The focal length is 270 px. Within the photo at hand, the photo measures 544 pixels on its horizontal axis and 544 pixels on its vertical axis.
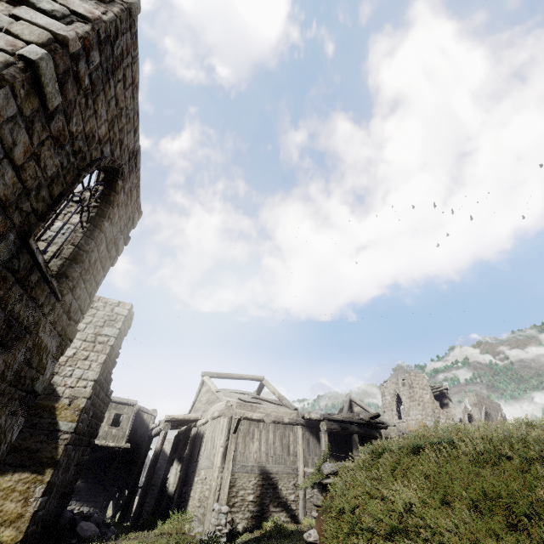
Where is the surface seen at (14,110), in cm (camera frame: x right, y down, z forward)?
(-308, -193, 325)

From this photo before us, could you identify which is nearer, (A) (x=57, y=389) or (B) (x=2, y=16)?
(B) (x=2, y=16)

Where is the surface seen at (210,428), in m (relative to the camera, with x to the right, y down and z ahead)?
(-3.66, 9.31, 16.14)

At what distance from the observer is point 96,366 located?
12836 millimetres

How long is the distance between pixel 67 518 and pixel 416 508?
696 inches

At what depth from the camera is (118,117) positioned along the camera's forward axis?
19.3 ft

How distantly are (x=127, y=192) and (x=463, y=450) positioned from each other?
9072 mm

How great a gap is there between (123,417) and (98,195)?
21.5 metres

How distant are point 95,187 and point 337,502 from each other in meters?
8.09

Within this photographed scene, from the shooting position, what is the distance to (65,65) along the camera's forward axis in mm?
3844

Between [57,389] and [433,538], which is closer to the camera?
[433,538]

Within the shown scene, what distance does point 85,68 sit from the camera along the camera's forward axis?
428 cm

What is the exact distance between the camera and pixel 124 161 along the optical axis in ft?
22.7

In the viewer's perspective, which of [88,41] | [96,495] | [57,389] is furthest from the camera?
[96,495]

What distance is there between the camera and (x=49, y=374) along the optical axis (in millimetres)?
6461

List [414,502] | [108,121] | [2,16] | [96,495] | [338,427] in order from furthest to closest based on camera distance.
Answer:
[96,495] > [338,427] > [108,121] > [2,16] > [414,502]

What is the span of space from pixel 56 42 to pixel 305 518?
19336 mm

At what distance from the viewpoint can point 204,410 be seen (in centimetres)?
1869

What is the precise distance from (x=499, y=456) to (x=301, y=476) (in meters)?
15.7

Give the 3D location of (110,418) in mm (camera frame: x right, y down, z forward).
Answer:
(-12529, 11346, 21047)

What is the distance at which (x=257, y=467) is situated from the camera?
14.4 meters

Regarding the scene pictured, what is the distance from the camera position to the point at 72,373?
12.4m

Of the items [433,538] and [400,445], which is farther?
[400,445]
